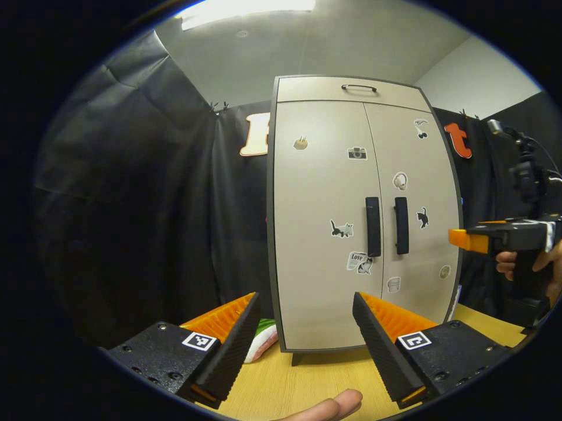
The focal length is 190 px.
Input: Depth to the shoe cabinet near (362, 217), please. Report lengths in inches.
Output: 15.7 inches.
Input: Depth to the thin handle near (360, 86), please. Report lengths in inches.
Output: 17.1 inches.
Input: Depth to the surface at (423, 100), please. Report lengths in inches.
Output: 15.5 inches.
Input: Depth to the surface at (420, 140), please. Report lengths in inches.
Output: 15.4 inches.
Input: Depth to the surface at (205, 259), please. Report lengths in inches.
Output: 33.1 inches.
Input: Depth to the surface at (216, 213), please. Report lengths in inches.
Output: 35.9 inches.
